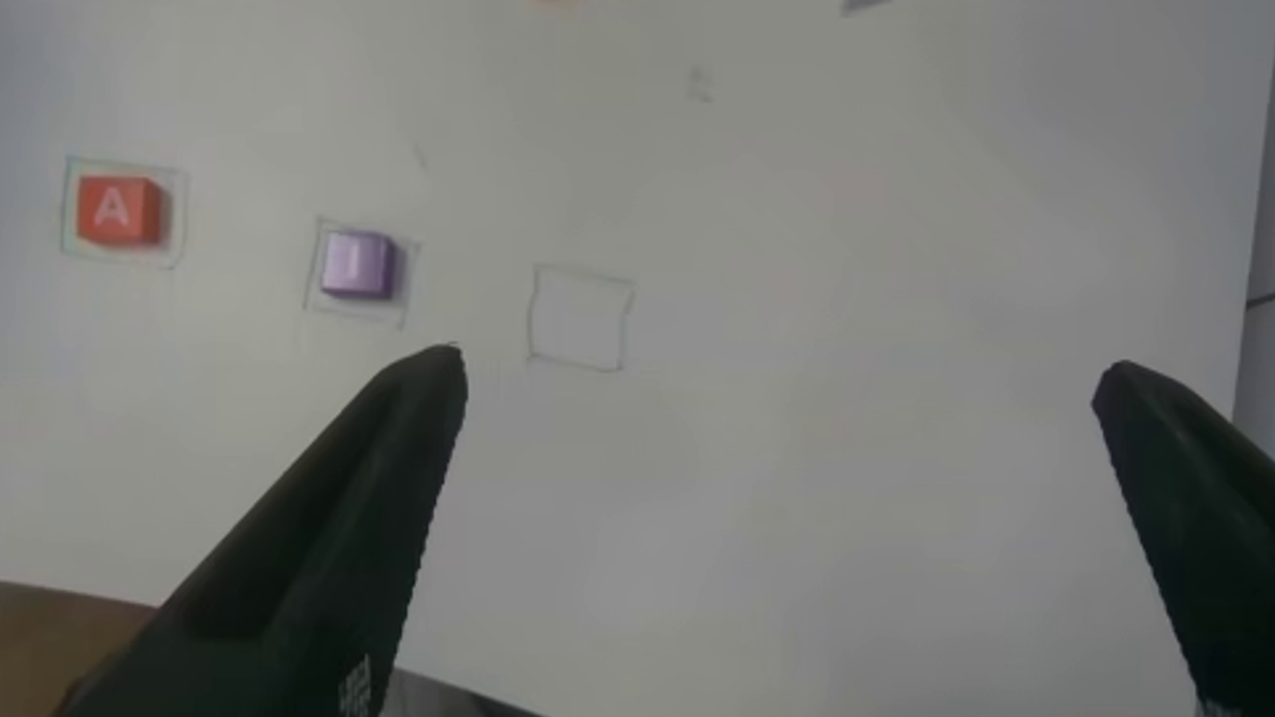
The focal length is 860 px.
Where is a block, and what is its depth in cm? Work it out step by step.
Position in the image: (117, 223)
Endpoints: (120, 178), (120, 244)
Size in pixels = 244 − 178 = 66 px
Physical size ≈ 3.1 cm
Distance = focal length × physical size / size in pixels = 860 × 3.1 / 66 = 40.4 cm
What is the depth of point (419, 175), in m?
0.436
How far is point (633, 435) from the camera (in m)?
0.440
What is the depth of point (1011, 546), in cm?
45.6
